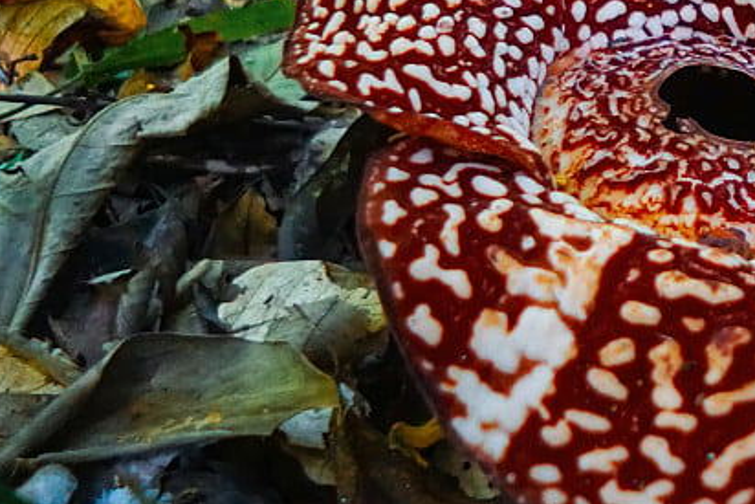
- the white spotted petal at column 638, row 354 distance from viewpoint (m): 0.632
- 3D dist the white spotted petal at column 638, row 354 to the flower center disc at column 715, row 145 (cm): 18.2
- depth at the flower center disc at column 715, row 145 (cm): 78.2
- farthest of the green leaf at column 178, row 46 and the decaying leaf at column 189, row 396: green leaf
